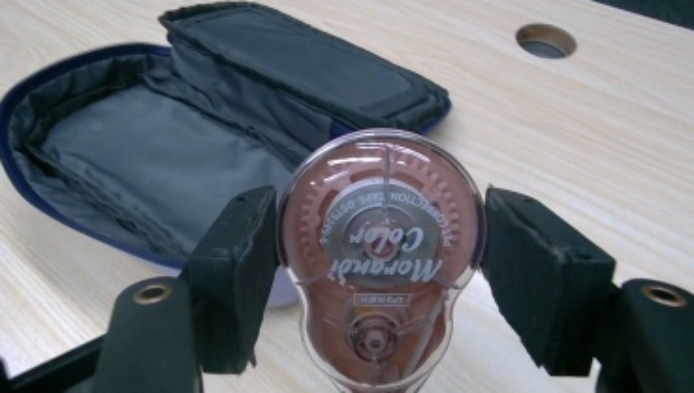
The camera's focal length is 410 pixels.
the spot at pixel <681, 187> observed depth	25.7 centimeters
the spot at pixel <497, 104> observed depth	30.0 centimeters
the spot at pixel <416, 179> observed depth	9.0 centimeters
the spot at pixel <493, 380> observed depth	19.7 centimeters
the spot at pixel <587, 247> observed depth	7.0 centimeters
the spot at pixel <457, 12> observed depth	36.7 centimeters
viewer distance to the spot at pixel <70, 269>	23.0 centimeters
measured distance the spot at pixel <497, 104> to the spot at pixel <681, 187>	12.5 centimeters
